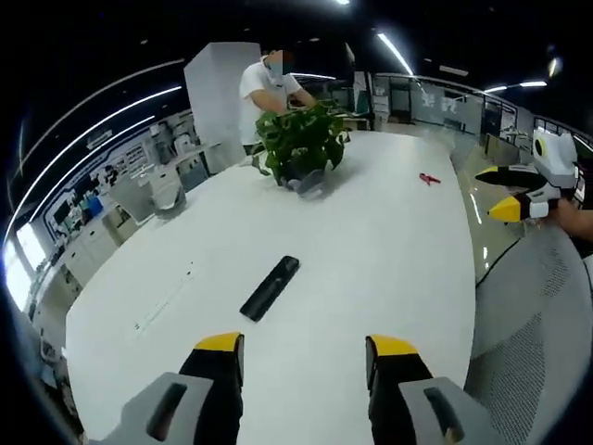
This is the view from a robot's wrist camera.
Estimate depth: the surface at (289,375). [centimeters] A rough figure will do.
23 cm

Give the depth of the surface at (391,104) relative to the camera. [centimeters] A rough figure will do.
442 cm

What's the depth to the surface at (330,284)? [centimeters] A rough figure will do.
34 cm

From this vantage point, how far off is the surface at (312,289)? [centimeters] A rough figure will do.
34 cm

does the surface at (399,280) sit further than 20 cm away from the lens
yep

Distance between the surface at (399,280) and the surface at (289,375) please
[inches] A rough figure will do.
10 in

